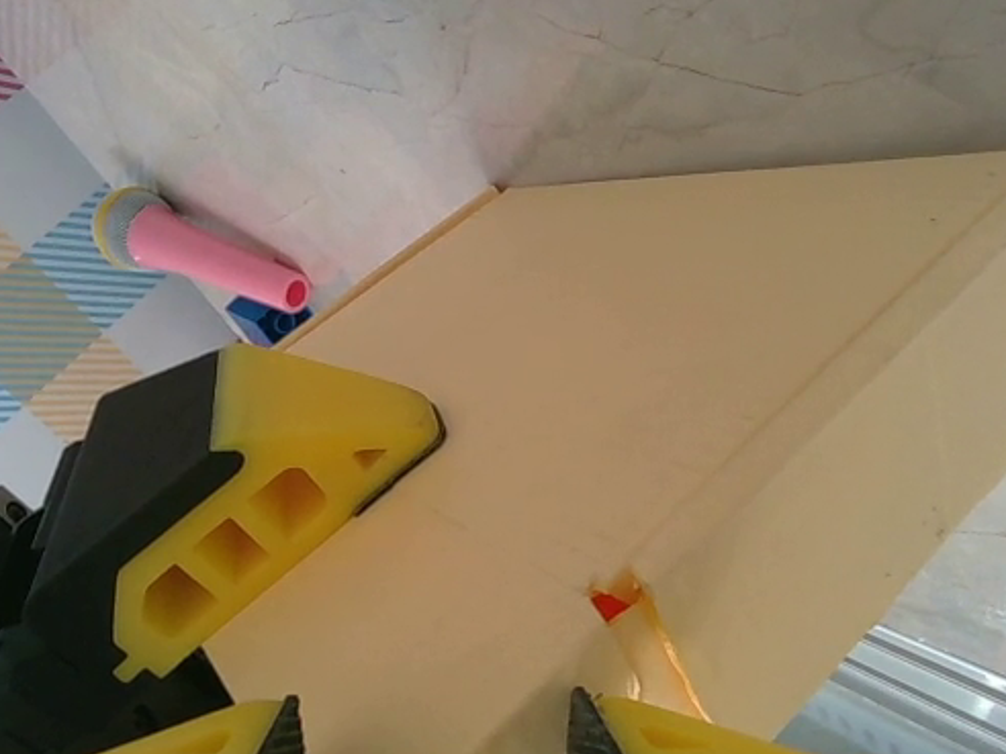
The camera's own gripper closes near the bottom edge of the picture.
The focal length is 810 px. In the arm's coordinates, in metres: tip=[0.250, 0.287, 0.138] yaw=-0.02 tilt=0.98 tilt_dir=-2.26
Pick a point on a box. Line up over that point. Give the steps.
Box: pixel (673, 393)
Where the gripper would land: (969, 100)
Offset right in the picture ≈ -0.006 m
Offset up in the picture ≈ -0.014 m
Picture right, in the arm's axes = (cos(yaw), sin(yaw)) = (cos(-0.02), sin(-0.02)) = (1.000, -0.020)
Picture up, in the arm's axes = (-sin(yaw), cos(yaw)) = (0.020, 1.000)
Move = offset right × picture right + offset up × picture up = -0.006 × (1.000, -0.020) + (-0.014) × (0.020, 1.000) = (-0.006, -0.014) m
Goal = tip + move = (0.250, 0.287) + (-0.006, -0.014) = (0.244, 0.273) m
Length of the move = √((-0.006)² + (-0.014)²) = 0.015 m
Lined up before moving (within 0.02 m)? 0.015 < 0.02, so yes
